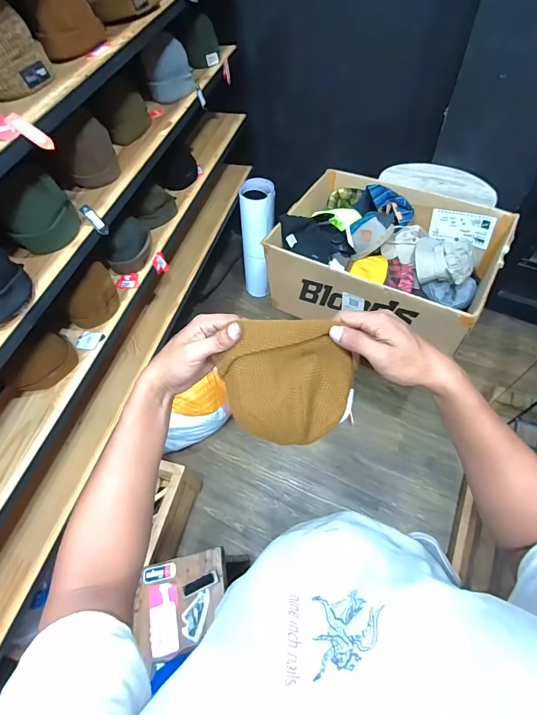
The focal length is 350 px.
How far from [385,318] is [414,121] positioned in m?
1.257

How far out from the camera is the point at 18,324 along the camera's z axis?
706mm

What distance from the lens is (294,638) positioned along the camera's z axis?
0.965ft

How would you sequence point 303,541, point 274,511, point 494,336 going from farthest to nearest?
1. point 494,336
2. point 274,511
3. point 303,541

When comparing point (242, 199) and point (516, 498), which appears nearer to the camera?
point (516, 498)

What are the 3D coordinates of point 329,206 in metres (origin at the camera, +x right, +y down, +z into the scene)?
(0.230, -0.568, 1.301)

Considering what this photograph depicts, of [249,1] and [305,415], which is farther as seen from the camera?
[249,1]

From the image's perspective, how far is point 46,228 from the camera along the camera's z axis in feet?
2.412

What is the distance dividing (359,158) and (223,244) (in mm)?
973

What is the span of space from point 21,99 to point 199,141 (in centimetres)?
84.5

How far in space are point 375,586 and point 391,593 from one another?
2.2cm

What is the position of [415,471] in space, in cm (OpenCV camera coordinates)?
(61.8, 47.6, 148.3)

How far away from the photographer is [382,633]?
271 millimetres

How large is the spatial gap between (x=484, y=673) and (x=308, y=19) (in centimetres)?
173.3

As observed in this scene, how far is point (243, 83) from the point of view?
145.4cm

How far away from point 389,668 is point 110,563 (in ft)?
0.930

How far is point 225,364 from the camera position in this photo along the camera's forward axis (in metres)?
0.404

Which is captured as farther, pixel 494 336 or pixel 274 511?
pixel 494 336

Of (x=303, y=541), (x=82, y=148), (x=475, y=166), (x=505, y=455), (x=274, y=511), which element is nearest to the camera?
(x=505, y=455)

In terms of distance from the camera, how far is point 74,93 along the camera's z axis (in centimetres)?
69.8

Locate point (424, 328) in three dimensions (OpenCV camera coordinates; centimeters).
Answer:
(47.0, -9.0, 105.3)

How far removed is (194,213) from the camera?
1.509 metres

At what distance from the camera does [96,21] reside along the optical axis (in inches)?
29.92
